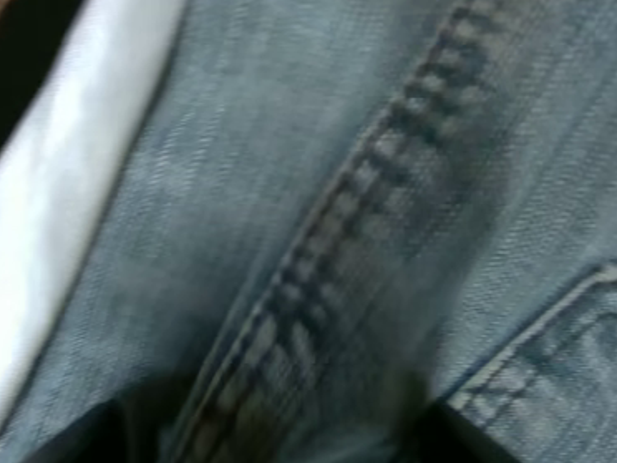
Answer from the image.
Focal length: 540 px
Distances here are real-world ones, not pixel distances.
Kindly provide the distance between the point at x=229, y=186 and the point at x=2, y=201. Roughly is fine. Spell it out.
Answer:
four centimetres
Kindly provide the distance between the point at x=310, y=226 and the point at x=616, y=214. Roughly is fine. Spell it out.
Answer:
six centimetres
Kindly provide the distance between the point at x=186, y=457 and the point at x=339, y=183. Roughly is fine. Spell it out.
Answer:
five centimetres
